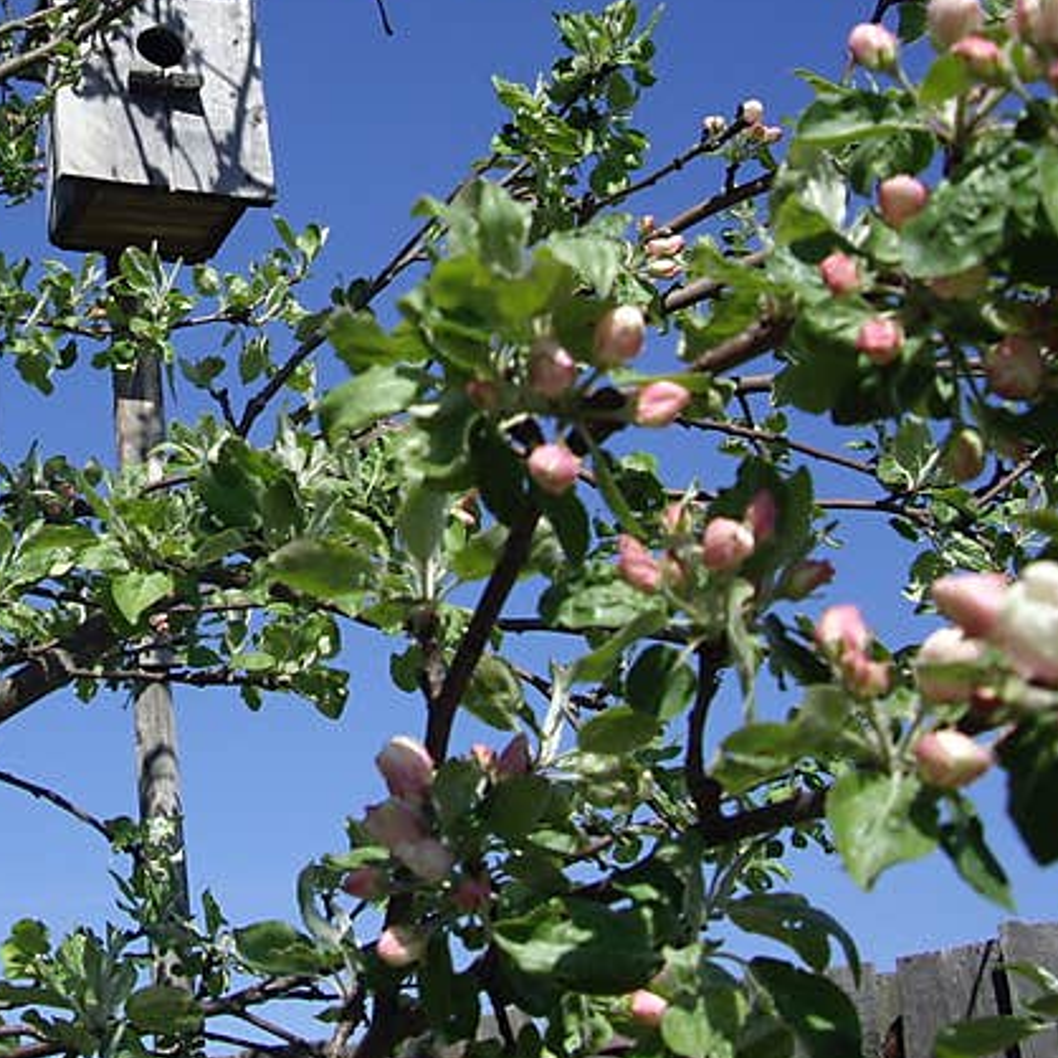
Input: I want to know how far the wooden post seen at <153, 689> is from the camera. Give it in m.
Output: 2.494 metres
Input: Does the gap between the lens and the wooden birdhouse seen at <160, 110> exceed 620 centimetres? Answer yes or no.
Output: No
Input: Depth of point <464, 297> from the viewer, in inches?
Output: 49.4 inches
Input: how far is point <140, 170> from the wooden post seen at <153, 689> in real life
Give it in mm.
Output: 517 millimetres
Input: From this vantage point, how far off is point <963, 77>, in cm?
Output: 127.1 centimetres
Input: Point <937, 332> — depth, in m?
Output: 1.290 metres
